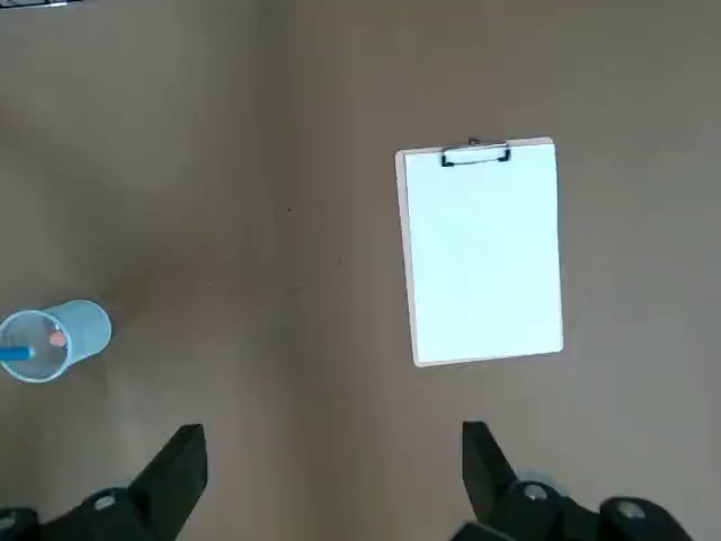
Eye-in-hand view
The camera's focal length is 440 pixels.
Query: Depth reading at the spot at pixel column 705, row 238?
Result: Approximately 619 millimeters.
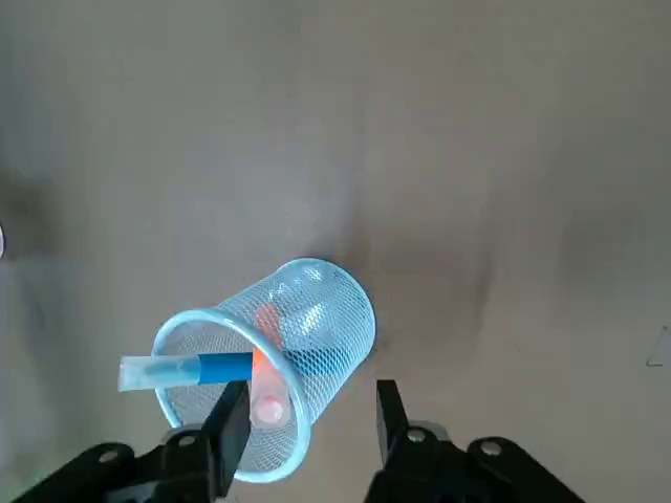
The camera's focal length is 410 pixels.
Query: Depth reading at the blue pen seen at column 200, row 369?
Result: Approximately 192 millimeters.
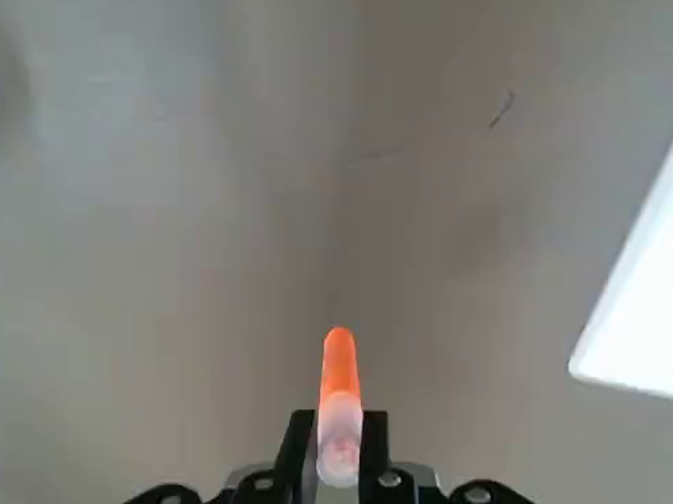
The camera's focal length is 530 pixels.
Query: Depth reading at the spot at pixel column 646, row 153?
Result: Approximately 257 millimeters.
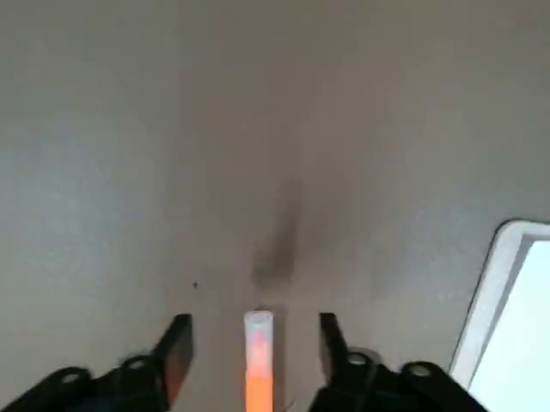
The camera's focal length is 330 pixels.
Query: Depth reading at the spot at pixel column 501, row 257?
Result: Approximately 169 millimeters.
